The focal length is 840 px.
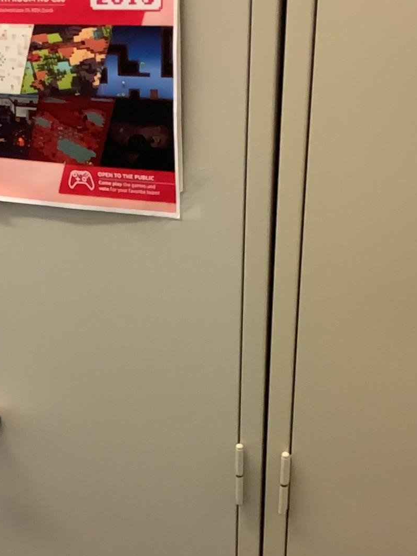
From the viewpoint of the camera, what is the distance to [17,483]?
1.29m

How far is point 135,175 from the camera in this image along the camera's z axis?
1041 millimetres

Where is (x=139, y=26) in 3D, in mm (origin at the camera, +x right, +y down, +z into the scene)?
(-80, -293, 973)

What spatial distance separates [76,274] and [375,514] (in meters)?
0.50

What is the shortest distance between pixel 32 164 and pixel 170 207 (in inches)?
7.8

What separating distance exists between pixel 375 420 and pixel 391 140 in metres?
0.34

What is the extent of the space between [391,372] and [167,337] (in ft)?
0.96

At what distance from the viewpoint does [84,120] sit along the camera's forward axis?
104cm

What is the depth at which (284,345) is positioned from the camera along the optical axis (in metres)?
1.04

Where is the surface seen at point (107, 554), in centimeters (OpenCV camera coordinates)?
(-15, 42, 127)

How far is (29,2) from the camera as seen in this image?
101 centimetres

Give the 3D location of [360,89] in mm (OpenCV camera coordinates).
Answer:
(163, -204, 918)

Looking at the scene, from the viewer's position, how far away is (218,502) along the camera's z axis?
116cm

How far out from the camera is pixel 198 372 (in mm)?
1103

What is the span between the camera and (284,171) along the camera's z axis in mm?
977

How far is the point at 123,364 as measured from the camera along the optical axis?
1143 millimetres
